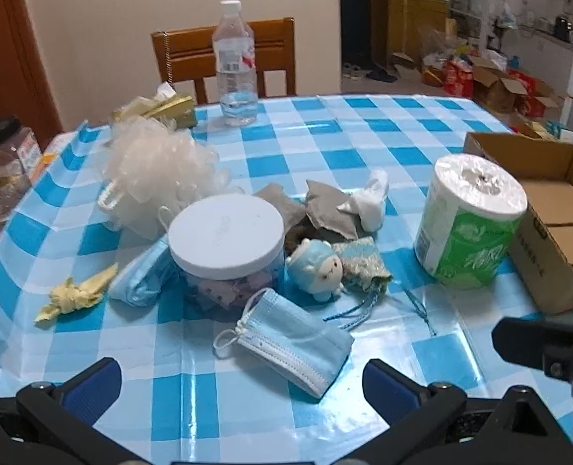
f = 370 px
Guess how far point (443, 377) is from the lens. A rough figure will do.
28 cm
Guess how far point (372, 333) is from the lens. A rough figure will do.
31 cm
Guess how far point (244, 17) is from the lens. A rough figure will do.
190 cm
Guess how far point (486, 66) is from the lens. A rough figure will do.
293 cm
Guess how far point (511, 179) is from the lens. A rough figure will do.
33 cm
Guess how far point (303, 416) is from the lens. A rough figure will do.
26 cm
